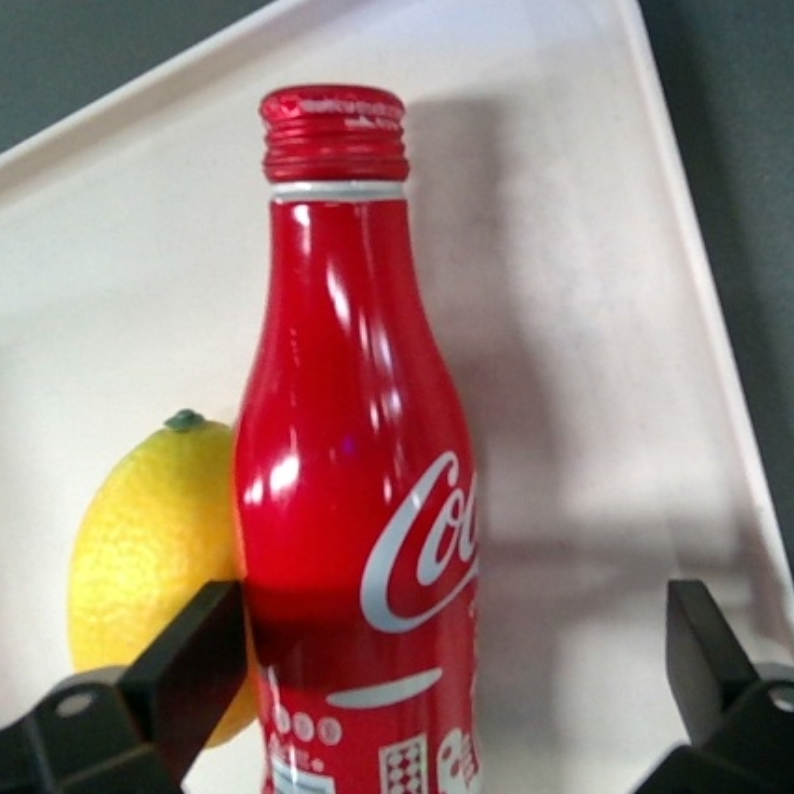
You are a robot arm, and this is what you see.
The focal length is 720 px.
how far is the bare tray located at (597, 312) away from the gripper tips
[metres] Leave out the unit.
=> 0.070
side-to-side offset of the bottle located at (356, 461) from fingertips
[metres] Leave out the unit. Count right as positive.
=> -0.014
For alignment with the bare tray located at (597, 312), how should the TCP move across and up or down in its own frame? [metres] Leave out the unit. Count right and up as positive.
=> [0.033, 0.060]
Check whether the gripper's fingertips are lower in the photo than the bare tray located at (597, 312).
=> yes
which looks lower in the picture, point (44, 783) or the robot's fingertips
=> point (44, 783)
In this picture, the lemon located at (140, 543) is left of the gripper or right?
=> left
